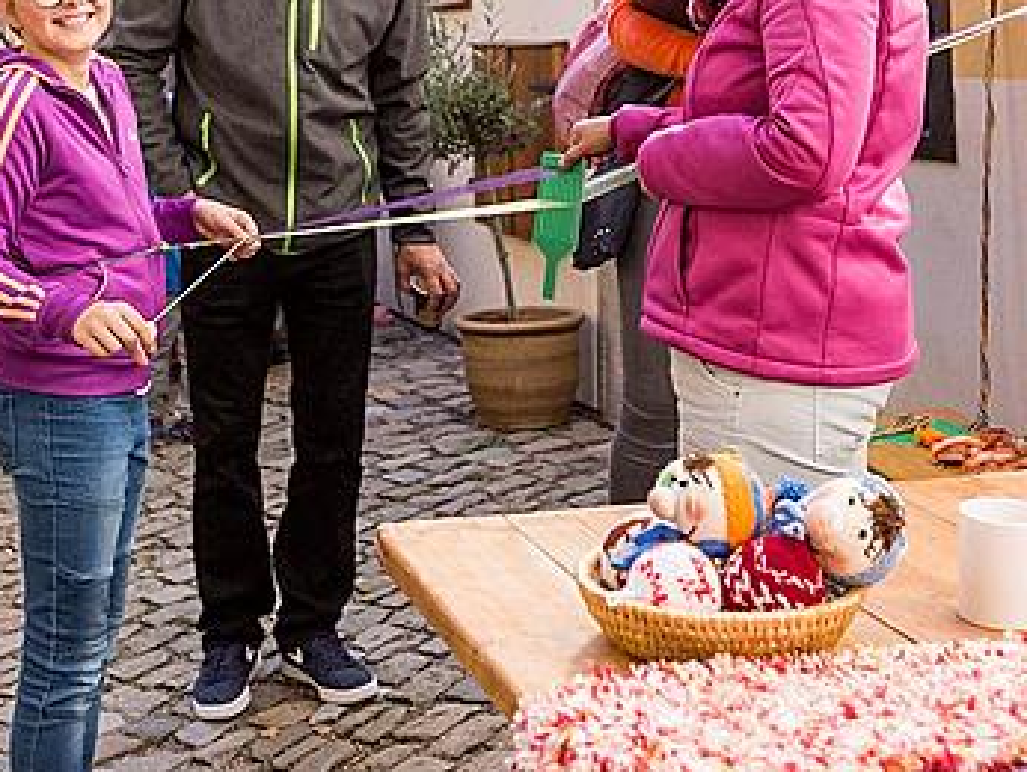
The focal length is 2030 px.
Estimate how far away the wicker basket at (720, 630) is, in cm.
172.9
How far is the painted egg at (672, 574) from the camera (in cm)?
176.2
